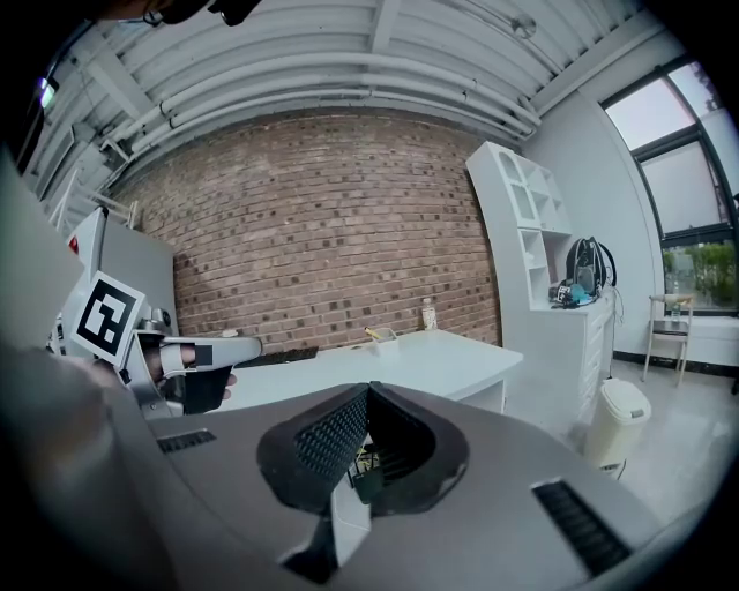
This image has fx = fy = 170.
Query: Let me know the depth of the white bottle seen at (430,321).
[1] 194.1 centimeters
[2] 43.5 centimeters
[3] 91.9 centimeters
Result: 3
